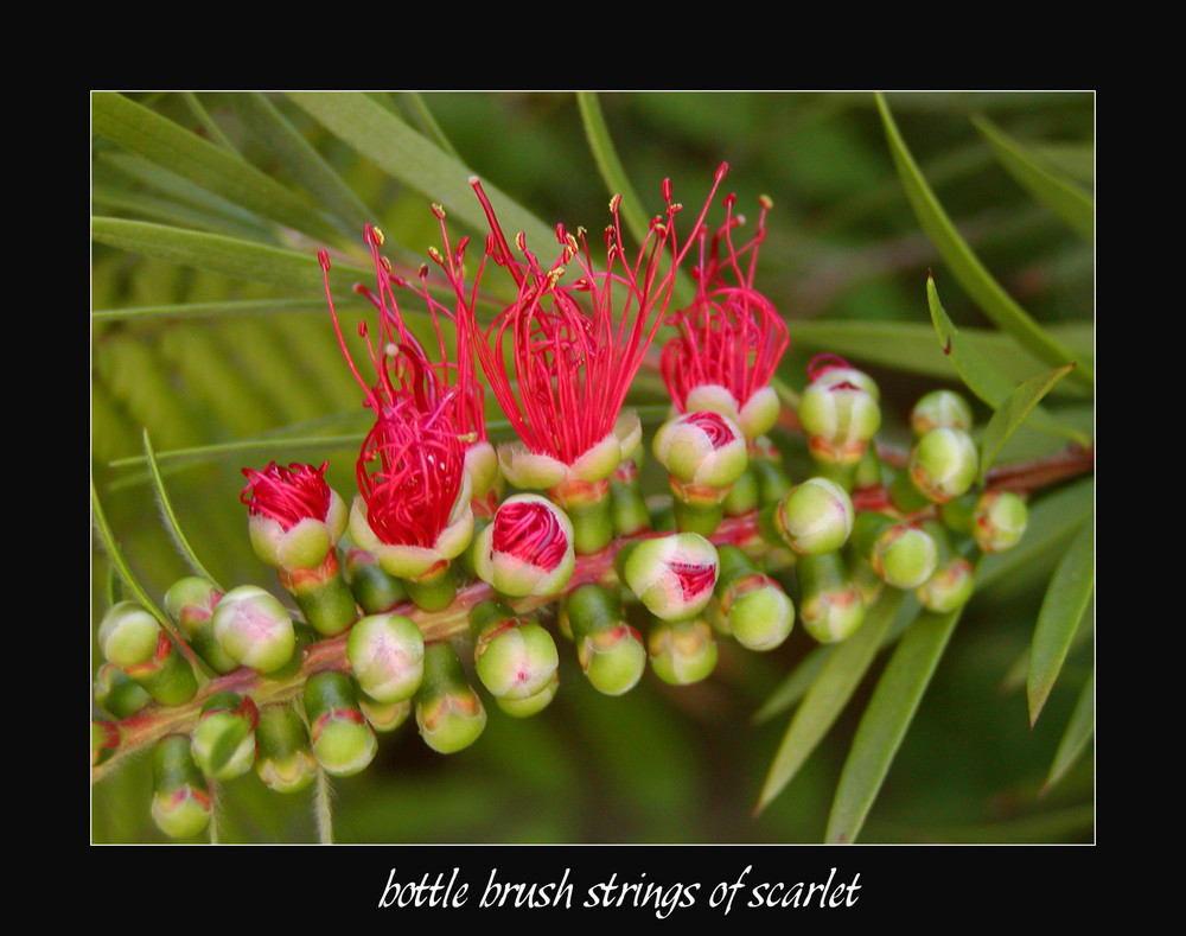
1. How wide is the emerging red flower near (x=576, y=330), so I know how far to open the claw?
14 mm
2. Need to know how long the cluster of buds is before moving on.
68 mm
